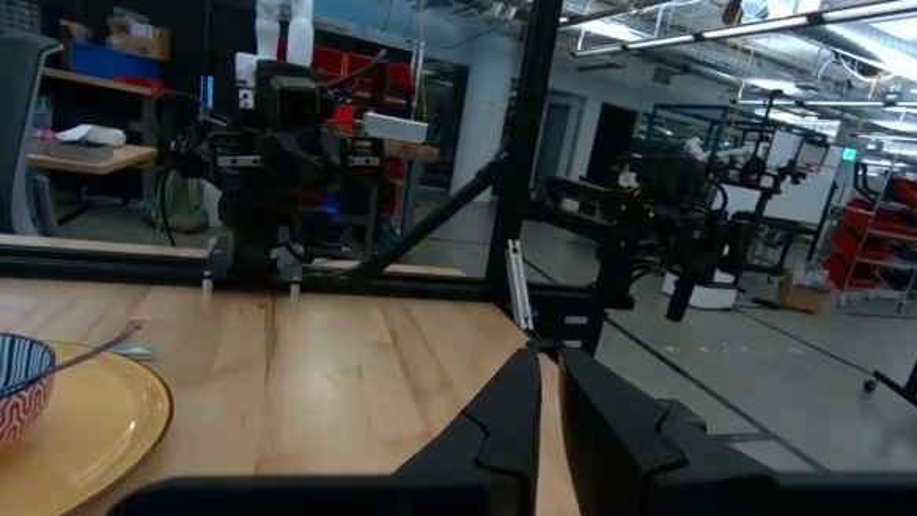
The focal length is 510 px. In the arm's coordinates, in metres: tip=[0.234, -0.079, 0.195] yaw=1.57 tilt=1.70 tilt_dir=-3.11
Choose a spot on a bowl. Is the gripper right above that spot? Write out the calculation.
Bowl: pixel (25, 353)
Where the gripper would land: below the image
Error right in the image: about -0.309 m
Error up in the image: about 0.213 m
Image right, in the arm's axes = (cos(yaw), sin(yaw)) = (cos(1.57), sin(1.57)) = (0.001, 1.000)
Image up, in the arm's axes = (-sin(yaw), cos(yaw)) = (-1.000, 0.001)
Move = error right * image right + error up * image up = -0.309 * (0.001, 1.000) + 0.213 * (-1.000, 0.001) = (-0.213, -0.309) m
Goal = tip + move = (0.234, -0.079) + (-0.213, -0.309) = (0.021, -0.388) m
Length of the move = sqrt((-0.213)^2 + (-0.309)^2) = 0.375 m
Lined up (within 0.02 m)? 0.375 >= 0.02, so no
